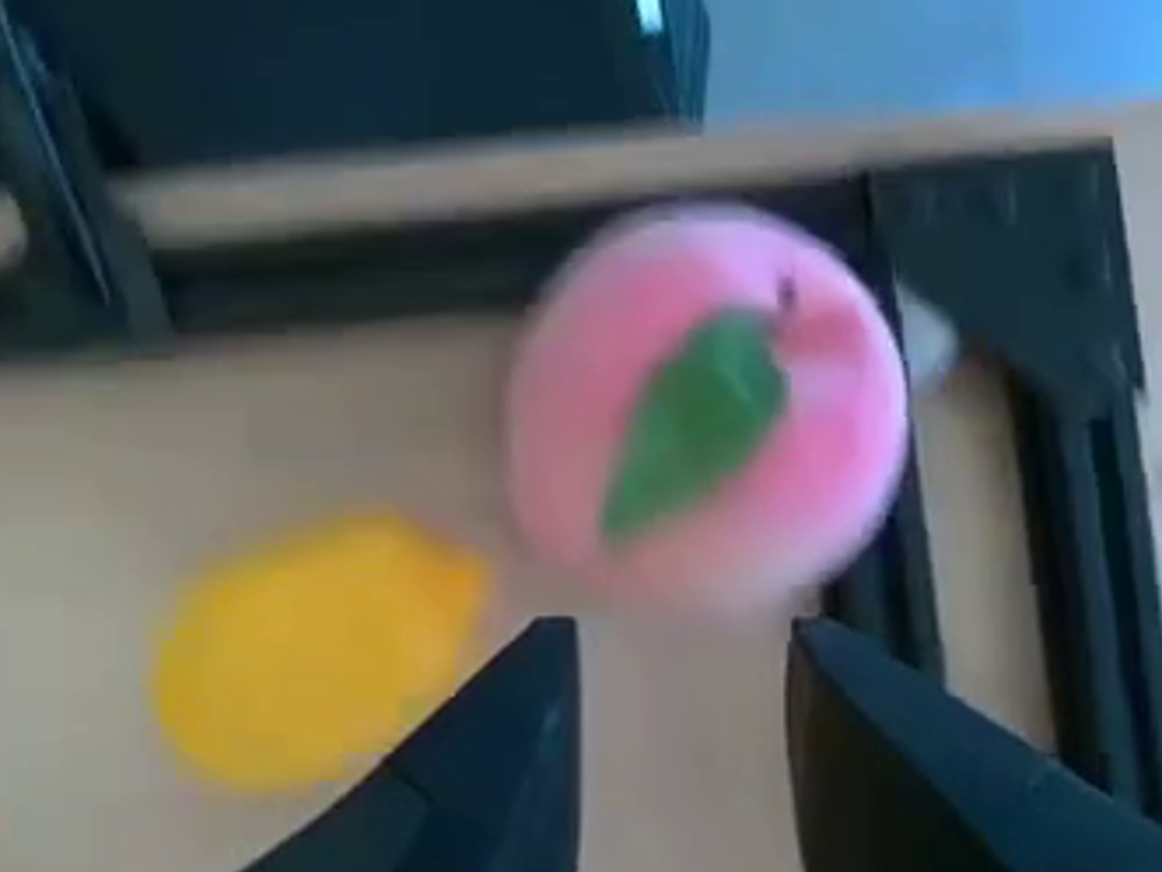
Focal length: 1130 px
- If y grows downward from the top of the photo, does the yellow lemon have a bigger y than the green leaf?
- yes
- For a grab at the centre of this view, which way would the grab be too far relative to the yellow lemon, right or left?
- right
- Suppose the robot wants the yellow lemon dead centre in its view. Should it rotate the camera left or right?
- left
